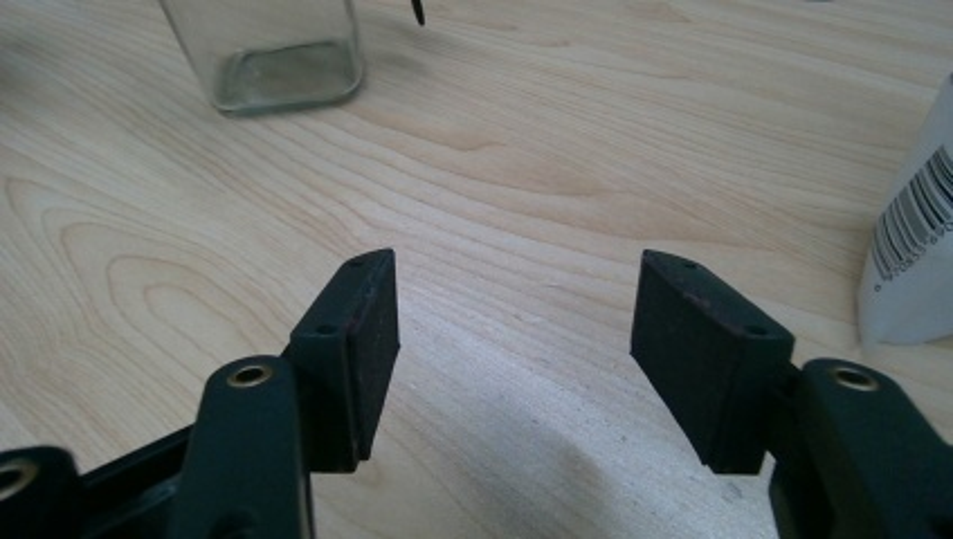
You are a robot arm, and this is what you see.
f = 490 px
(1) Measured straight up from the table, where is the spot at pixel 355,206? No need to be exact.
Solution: 0 in
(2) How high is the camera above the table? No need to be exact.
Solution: 5 in
